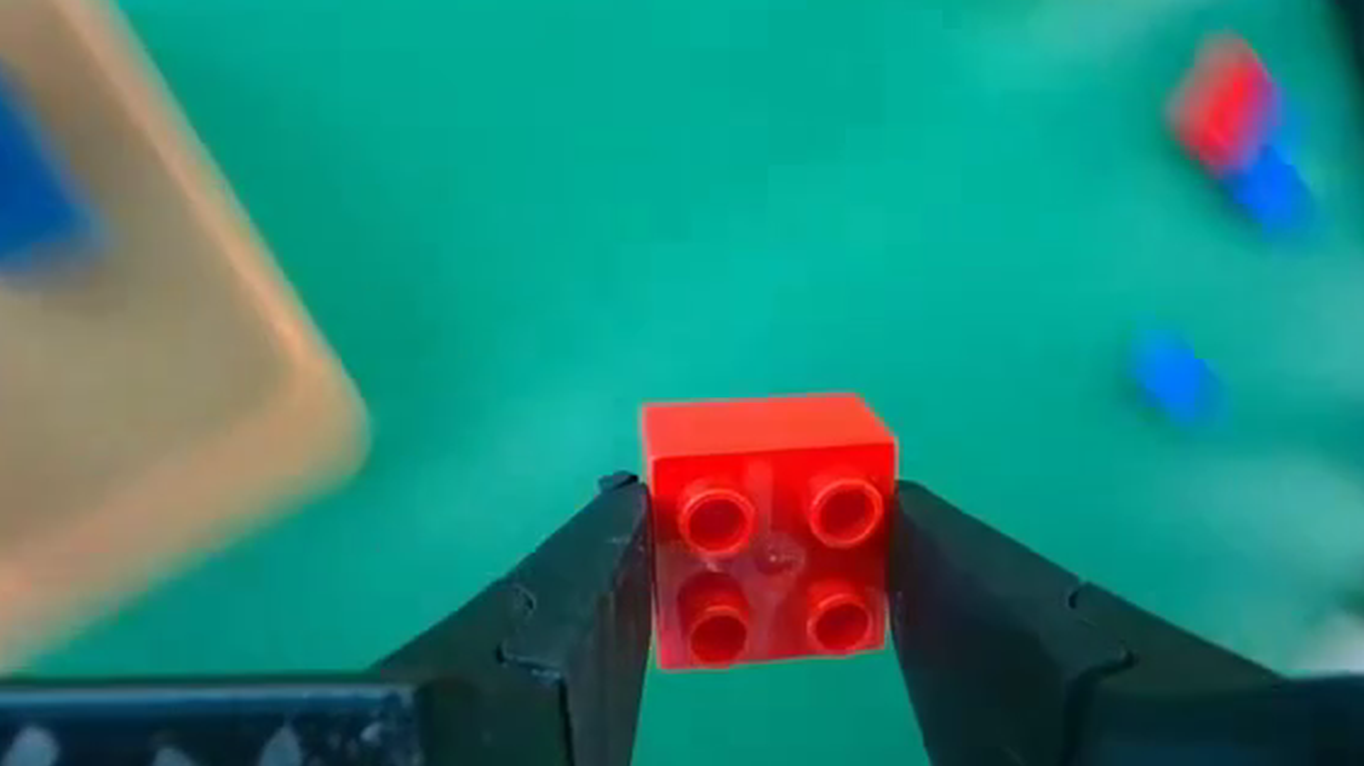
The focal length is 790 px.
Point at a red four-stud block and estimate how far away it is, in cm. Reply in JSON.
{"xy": [769, 466], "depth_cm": 9.9}
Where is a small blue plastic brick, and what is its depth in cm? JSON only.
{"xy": [1171, 376], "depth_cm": 46.9}
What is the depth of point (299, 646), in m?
0.287
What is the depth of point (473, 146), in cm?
31.2
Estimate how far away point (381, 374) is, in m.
0.298
